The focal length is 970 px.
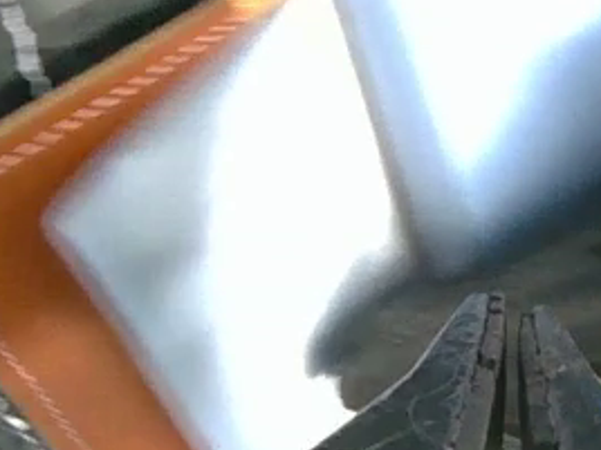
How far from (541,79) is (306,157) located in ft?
0.158

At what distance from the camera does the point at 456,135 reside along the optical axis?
7.29 inches

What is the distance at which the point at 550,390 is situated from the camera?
0.102 meters

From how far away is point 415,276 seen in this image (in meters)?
0.207

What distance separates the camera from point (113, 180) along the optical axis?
158 millimetres

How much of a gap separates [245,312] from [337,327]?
0.025 meters

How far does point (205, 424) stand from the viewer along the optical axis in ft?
0.609

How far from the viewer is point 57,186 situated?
152 millimetres

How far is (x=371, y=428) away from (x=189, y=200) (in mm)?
81

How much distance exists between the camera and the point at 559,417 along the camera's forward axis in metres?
0.094

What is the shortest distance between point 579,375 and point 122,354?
0.281 ft

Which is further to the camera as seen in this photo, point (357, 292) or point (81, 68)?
point (357, 292)

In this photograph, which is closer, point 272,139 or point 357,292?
point 272,139

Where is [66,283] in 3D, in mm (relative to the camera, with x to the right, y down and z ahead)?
(-34, 9, 157)

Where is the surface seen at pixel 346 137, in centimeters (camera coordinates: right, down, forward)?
(0.9, -1.6, 18.4)

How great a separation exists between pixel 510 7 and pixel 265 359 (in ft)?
0.267

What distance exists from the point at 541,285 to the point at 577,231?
16 mm

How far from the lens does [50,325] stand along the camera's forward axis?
0.516ft

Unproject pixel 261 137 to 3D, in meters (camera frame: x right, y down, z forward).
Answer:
(-0.006, -0.015, 0.173)

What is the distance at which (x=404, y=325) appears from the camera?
0.195 metres
